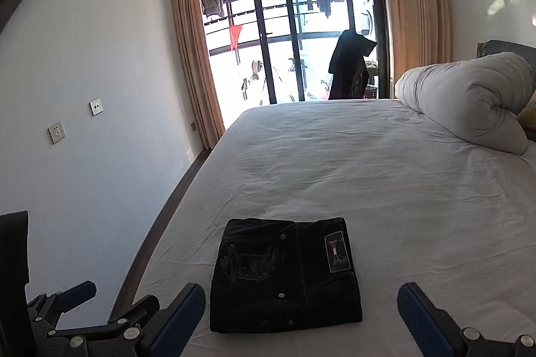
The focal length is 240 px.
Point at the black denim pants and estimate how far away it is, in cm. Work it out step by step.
Pixel: (285, 275)
Edge pixels: (212, 276), (356, 274)
Size in the image = √((356 - 212)² + (276 - 274)²) = 144 px
Actual size ≈ 25.3 cm
Distance from the camera = focal length · actual size / size in the image = 240 · 25.3 / 144 = 42.2 cm
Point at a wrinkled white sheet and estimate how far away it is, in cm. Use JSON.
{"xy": [396, 188], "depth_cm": 63.3}
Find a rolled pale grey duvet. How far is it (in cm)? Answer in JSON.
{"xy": [468, 104], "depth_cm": 68.9}
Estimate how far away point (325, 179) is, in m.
0.685
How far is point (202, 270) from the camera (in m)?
0.435
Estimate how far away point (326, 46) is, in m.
2.433
